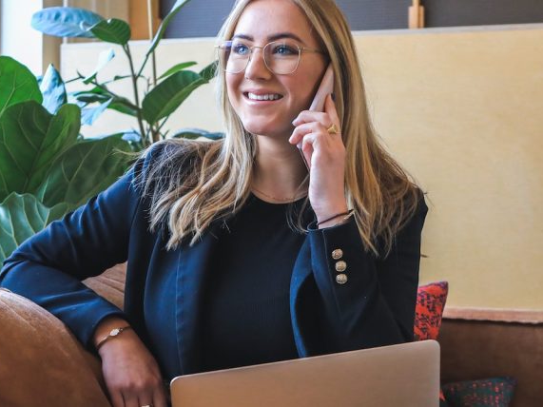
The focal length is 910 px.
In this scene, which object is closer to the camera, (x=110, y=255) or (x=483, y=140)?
(x=110, y=255)

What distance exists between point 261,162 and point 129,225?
0.89 ft

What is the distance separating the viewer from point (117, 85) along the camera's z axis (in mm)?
3556

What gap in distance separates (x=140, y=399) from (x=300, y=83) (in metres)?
0.62

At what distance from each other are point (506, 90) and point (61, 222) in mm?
2043

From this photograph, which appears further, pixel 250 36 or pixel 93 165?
pixel 93 165

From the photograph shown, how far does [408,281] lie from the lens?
158 centimetres

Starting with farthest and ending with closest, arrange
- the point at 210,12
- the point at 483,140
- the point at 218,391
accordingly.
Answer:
1. the point at 210,12
2. the point at 483,140
3. the point at 218,391

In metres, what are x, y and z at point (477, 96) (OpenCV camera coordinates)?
(0.72, -0.38, 3.24)

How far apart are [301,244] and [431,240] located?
1.86m

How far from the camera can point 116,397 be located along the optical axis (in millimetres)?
1299

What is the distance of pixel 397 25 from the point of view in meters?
4.31

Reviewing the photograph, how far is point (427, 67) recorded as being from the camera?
327 cm

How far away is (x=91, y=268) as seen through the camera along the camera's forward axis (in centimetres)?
161

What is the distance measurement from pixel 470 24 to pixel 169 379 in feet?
10.4

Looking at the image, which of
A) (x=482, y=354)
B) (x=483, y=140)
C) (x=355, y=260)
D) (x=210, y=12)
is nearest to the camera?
(x=355, y=260)

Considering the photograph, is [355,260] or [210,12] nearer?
[355,260]

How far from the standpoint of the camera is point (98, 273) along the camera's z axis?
1.64 m

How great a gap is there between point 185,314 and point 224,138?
406 mm

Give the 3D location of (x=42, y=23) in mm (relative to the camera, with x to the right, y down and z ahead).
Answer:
(-726, -571, 2850)

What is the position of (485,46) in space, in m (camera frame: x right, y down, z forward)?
(0.75, -0.55, 3.22)

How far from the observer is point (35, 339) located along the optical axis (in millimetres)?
1195

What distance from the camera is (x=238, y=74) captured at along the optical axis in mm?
1593
